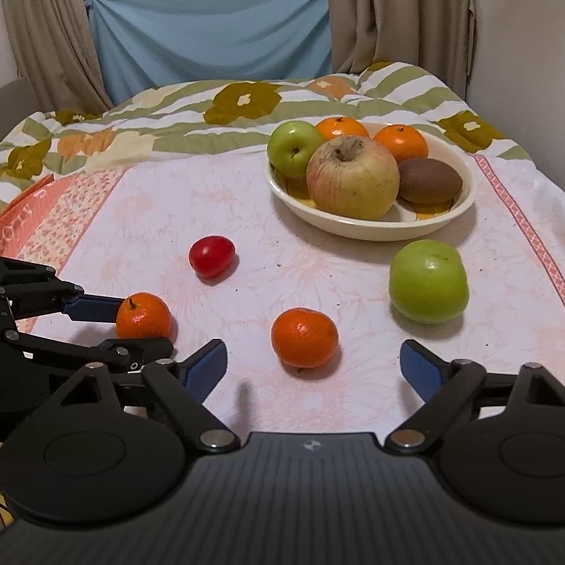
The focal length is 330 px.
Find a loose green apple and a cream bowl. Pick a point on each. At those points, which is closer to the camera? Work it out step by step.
Loose green apple: pixel (428, 280), depth: about 17.6 cm
Cream bowl: pixel (371, 230), depth: about 22.2 cm
Comparison: 17.6 < 22.2
Closer: loose green apple
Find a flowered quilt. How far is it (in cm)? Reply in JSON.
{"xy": [176, 113], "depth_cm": 93.2}
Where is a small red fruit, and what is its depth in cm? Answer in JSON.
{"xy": [212, 256], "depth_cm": 22.5}
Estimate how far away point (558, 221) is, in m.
0.25
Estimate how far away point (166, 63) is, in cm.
121.4
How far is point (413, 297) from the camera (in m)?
0.18
